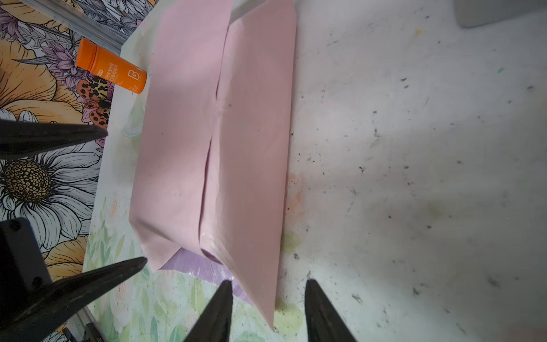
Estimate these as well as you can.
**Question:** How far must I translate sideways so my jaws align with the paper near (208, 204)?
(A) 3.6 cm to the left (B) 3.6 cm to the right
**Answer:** A

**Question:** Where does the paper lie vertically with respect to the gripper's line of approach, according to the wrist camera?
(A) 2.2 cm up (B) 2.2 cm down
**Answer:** A

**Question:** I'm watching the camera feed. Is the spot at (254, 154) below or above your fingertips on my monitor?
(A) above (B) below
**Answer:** A

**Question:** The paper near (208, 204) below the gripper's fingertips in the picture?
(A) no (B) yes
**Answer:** A

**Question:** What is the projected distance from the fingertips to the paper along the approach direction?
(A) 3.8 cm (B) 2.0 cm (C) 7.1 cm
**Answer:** A

